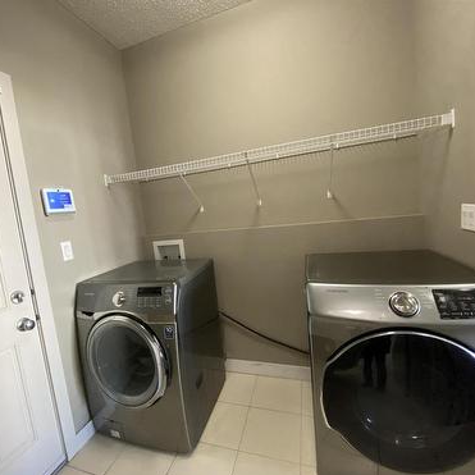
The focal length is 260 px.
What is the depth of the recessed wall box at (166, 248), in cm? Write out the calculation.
Opposite edges: (153, 250), (184, 249)
True size: about 26.7 cm
Size in the image = sqrt((184 - 153)^2 + (250 - 249)^2) = 31 px
Depth = focal length * true size / size in the image = 260 * 26.7 / 31 = 223.9 cm
